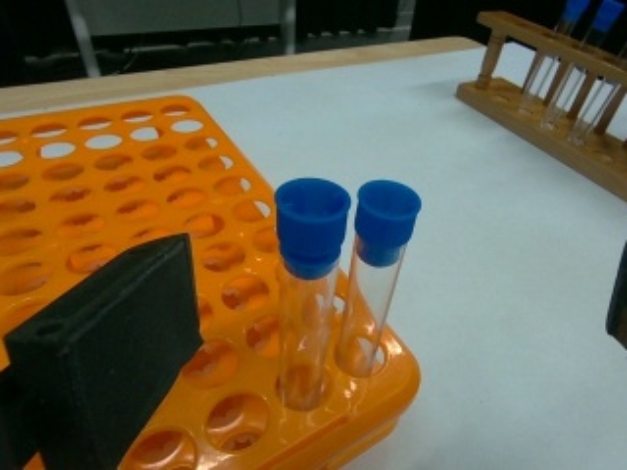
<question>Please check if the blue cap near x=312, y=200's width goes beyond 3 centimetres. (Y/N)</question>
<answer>N</answer>
